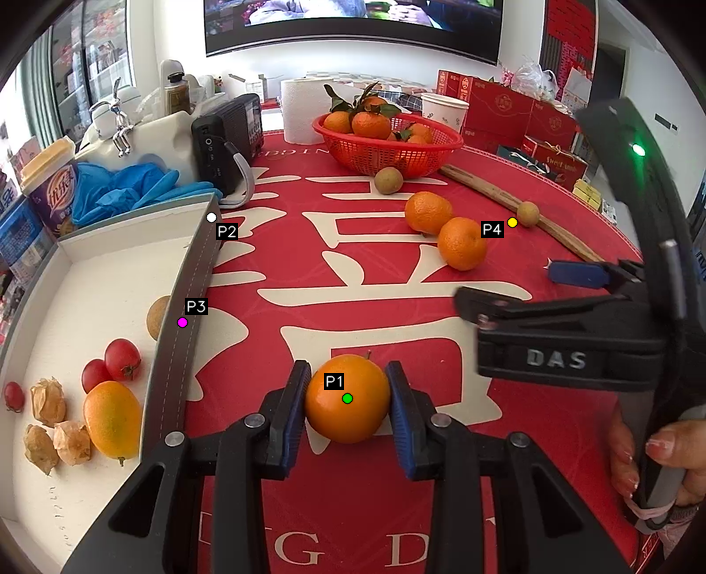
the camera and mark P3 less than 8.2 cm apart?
No
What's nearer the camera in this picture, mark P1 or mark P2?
It's mark P1.
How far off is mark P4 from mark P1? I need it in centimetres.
About 24.5 cm apart.
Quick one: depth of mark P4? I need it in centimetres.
About 22.9 cm.
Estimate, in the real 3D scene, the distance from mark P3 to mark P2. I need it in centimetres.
That's roughly 8.3 cm.
